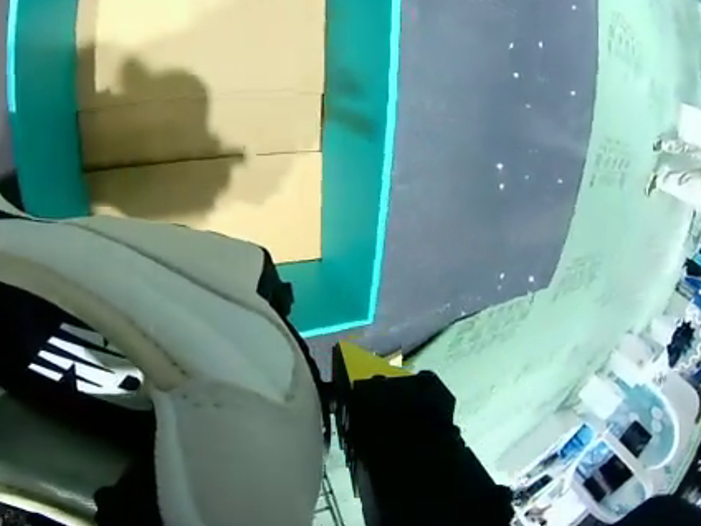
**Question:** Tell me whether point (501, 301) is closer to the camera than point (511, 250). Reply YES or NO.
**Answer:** NO.

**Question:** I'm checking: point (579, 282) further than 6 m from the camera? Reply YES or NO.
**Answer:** NO.

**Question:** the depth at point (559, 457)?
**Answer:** 4.13 m.

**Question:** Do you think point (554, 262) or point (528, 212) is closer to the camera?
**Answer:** Point (528, 212).

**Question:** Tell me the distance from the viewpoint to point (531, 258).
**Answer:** 1.86 m.

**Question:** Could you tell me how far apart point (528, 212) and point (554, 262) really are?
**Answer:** 0.60 m.

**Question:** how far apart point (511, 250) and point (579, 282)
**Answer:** 1.30 m.

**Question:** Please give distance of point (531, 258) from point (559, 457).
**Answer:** 4.46 m.

